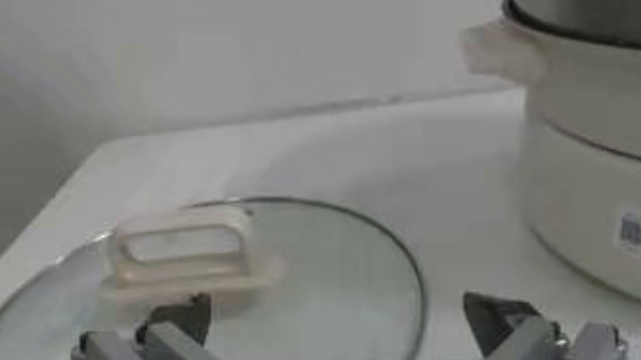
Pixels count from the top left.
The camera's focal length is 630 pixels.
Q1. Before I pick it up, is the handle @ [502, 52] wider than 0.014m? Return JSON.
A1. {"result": true}

